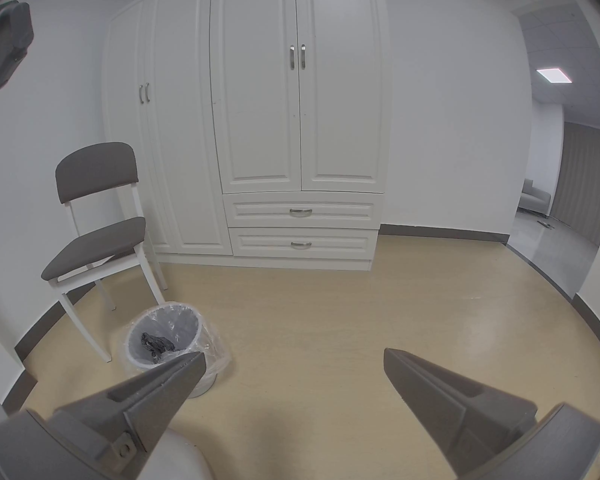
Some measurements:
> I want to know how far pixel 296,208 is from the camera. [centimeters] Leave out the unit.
94.5
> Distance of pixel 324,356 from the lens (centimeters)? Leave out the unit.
60.8
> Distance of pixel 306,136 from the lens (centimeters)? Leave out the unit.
81.1
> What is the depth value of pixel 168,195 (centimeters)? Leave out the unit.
96.1
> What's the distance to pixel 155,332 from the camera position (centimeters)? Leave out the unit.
46.3
